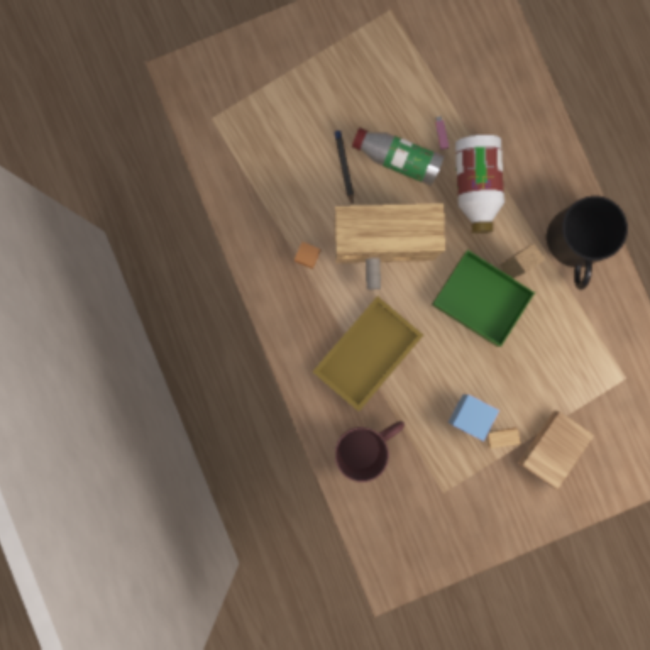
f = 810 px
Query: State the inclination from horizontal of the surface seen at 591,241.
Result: around 0°
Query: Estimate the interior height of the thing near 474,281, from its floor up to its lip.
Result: around 28 mm
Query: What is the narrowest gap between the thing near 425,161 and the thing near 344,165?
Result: around 12 mm
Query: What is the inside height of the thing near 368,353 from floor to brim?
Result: around 12 mm
